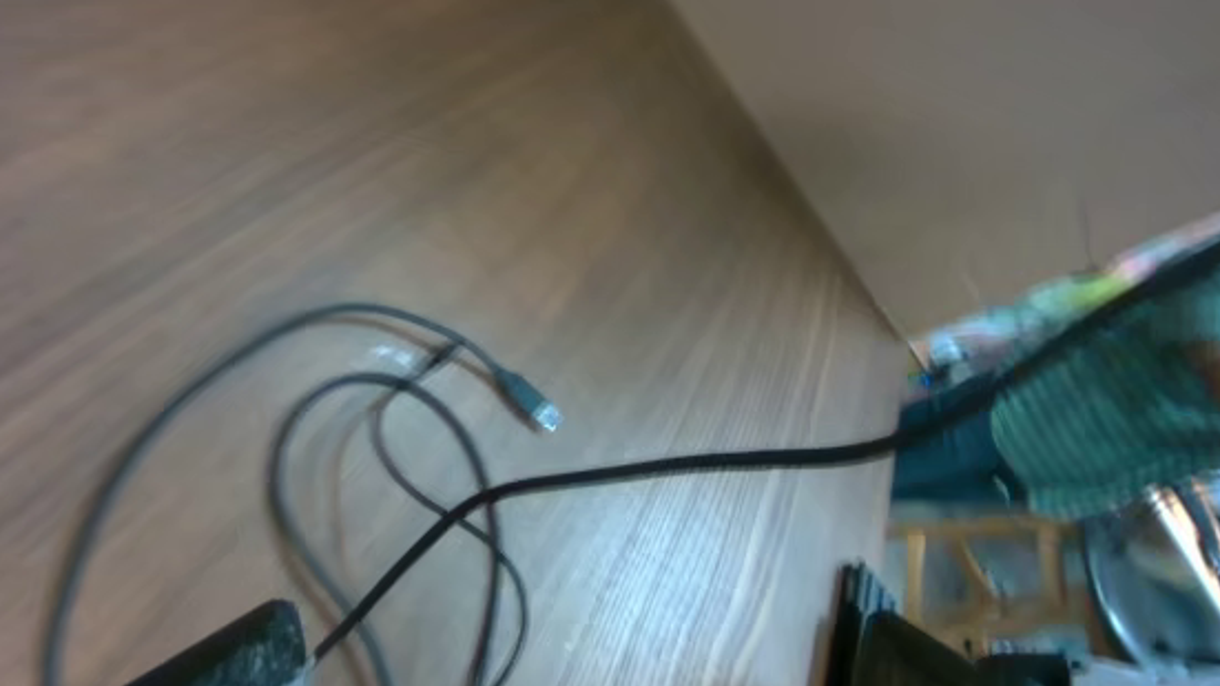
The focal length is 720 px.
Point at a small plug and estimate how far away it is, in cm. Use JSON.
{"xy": [532, 406], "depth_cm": 41.9}
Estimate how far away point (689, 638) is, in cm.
45.5
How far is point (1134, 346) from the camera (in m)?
1.030
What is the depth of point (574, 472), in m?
0.431
